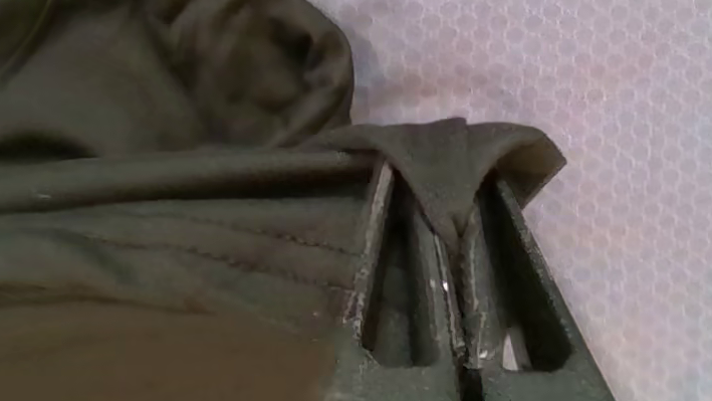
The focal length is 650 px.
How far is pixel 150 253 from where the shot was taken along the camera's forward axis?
9.12 inches

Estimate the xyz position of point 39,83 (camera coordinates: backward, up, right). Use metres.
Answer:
(-0.232, 0.042, -0.112)

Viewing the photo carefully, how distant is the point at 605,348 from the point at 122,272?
18.8 centimetres

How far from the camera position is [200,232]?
0.230m

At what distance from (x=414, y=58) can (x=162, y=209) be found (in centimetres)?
10.7

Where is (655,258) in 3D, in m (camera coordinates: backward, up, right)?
(-0.251, -0.023, 0.118)

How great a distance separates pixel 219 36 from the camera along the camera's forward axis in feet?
0.722

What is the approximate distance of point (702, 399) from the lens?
0.856 feet

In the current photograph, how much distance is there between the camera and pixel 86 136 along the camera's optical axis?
0.232m

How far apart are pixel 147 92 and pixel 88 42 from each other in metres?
0.027

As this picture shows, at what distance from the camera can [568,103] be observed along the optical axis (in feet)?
0.795

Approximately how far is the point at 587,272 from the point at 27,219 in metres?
0.211

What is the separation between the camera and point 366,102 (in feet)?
0.816

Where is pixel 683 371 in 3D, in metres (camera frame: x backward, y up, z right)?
(-0.260, -0.069, 0.133)

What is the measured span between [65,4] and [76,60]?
0.020 metres

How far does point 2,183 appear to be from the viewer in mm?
233

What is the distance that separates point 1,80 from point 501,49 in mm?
183

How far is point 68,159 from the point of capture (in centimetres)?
23.7
